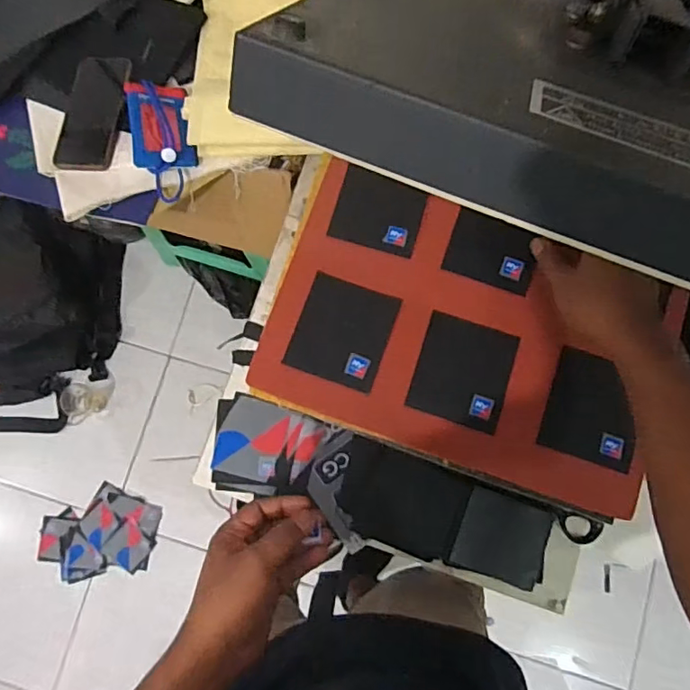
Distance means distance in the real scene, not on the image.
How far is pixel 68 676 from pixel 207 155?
1167mm

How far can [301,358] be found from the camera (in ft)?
1.732

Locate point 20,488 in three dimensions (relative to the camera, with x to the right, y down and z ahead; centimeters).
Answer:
(-74.3, 32.7, 124.5)

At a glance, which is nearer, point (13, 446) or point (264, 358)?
point (264, 358)

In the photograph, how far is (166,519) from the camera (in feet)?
4.095

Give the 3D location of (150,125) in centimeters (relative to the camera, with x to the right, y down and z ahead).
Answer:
(-24.4, -27.7, 67.4)

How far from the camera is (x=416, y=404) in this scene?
20.62 inches

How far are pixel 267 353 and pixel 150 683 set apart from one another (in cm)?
27.8

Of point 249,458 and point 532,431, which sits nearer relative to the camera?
point 532,431

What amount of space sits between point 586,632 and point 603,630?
3.6 cm

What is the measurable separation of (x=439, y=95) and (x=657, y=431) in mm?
290

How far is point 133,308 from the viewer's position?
51.60 inches

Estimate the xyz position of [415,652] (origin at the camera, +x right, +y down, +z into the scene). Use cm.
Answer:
(6.2, 26.7, 47.9)

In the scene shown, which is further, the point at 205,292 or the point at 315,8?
the point at 205,292

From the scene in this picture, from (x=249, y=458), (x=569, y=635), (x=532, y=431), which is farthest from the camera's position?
(x=569, y=635)

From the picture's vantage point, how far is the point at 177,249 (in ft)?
4.063

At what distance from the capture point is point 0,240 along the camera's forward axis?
1208 mm

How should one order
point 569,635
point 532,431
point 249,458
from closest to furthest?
point 532,431 < point 249,458 < point 569,635

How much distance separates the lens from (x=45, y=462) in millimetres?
1250

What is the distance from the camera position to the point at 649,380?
39.2 centimetres

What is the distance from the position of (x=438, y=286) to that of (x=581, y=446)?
7.99 inches

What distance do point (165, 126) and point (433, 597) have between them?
2.220 feet

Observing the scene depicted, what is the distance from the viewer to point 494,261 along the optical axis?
544 millimetres
